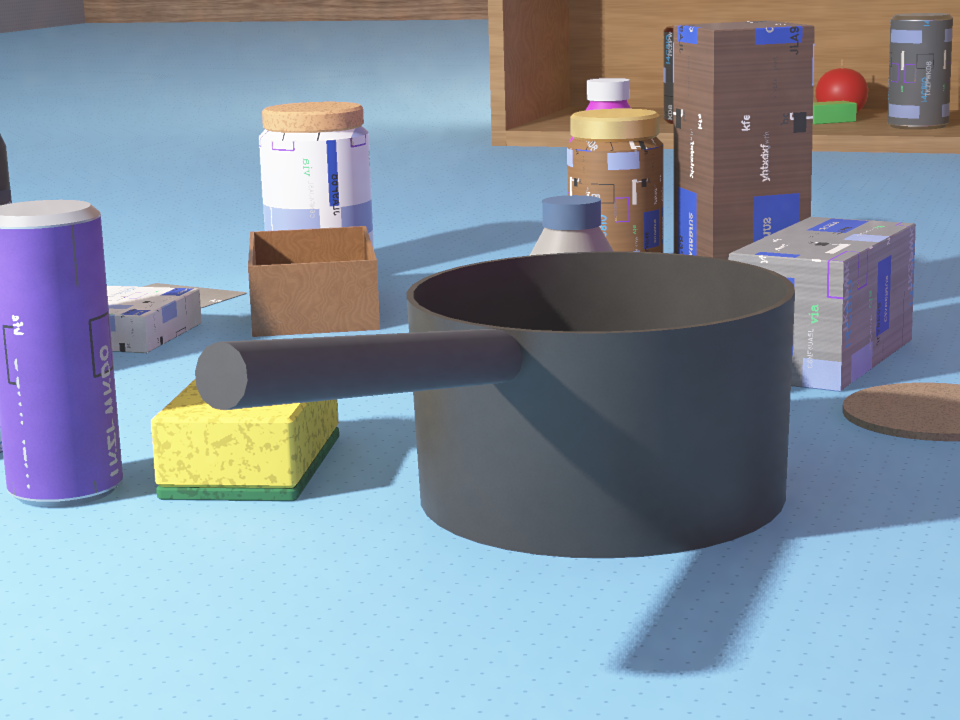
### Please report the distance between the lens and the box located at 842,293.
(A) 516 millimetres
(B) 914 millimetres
B

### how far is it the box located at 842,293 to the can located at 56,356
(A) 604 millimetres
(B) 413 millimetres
B

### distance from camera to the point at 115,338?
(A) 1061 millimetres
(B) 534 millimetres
A

